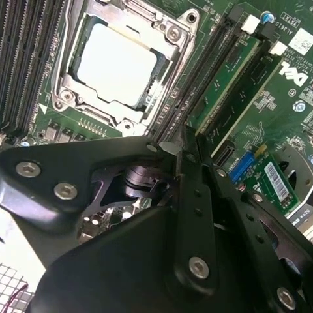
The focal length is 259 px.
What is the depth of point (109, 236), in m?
0.071
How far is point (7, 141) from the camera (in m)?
0.184
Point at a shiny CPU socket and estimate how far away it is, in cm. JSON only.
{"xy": [124, 62], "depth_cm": 16.2}
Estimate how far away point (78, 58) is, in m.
0.164
